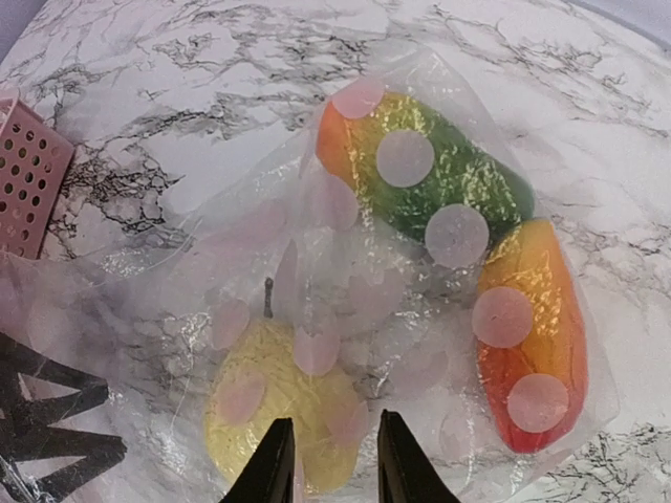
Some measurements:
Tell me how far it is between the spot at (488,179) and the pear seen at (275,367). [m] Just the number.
0.119
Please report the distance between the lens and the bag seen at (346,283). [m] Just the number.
0.195
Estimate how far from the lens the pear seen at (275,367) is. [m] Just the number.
0.143
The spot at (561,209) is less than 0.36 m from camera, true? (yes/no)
yes
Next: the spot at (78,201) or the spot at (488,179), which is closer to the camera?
spot at (488,179)
